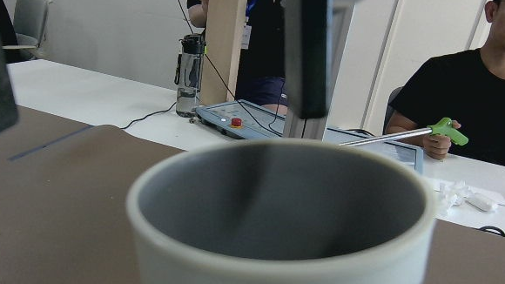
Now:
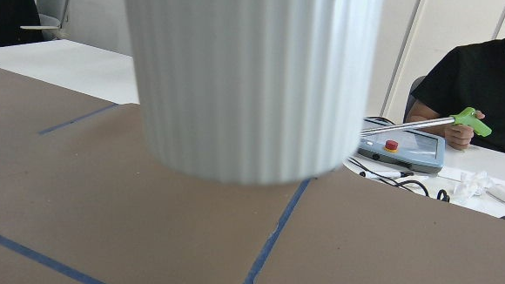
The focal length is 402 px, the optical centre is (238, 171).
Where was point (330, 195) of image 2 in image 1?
hidden
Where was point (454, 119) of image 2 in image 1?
[431, 130]
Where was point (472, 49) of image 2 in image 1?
[446, 59]
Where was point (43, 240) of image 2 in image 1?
[10, 275]
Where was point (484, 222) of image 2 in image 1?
[466, 236]
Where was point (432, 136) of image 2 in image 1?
[411, 147]
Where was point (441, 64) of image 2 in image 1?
[416, 76]
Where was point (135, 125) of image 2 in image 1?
[110, 147]
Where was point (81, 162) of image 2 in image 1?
[53, 188]
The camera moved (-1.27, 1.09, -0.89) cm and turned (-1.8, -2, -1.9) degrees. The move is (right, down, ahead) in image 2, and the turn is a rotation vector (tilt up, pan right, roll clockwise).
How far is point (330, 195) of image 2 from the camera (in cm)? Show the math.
Match in image 1: hidden, so can't triangulate
Estimated depth ≈ 58.3 cm
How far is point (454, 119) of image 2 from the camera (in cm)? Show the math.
Match in image 1: (431, 130)
Lens distortion: small
Corrected for the turn = (431, 130) rotated by (1.8, 2, 1.9) degrees = (451, 123)
Shift in y = 123 - 119 = 4 px, too small to triangulate
Estimated depth ≈ 109.6 cm
